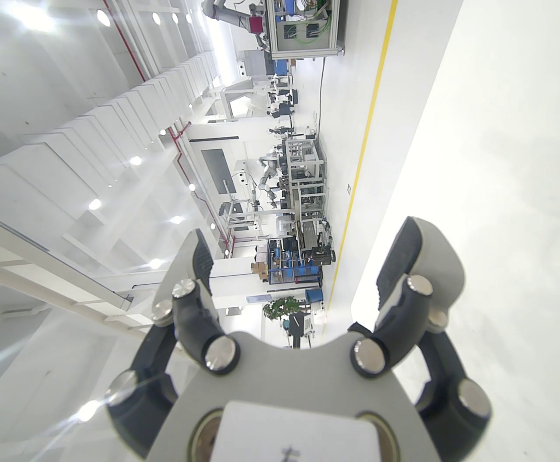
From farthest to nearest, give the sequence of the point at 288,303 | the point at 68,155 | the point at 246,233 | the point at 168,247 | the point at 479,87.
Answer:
1. the point at 246,233
2. the point at 288,303
3. the point at 168,247
4. the point at 68,155
5. the point at 479,87

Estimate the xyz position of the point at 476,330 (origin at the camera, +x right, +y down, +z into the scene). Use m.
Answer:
(0.224, 0.143, 0.243)

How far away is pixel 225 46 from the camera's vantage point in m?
5.18

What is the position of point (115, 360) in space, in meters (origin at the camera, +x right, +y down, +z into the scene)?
(-3.752, 2.987, 4.031)

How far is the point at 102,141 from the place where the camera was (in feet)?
8.43

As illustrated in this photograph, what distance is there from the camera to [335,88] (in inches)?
118.19

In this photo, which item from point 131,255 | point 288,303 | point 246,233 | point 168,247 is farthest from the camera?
point 246,233

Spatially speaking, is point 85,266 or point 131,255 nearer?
point 85,266

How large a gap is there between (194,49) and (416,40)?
18.861 feet

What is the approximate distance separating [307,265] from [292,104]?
4.69m

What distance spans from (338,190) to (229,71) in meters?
5.00

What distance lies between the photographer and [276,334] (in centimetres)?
640.2

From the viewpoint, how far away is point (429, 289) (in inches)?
2.81

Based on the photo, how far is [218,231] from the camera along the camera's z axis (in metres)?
6.64

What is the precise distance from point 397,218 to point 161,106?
4558 millimetres

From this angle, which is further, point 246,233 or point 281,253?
point 246,233

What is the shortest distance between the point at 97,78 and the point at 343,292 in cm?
527.7

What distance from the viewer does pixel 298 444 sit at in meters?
0.04

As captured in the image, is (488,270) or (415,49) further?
(415,49)

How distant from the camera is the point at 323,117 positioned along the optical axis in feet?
12.74

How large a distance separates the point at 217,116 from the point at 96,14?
299.6cm

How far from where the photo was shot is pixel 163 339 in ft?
0.24

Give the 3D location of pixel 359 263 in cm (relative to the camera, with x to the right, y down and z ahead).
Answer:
(86.2, 64.6, 266.7)
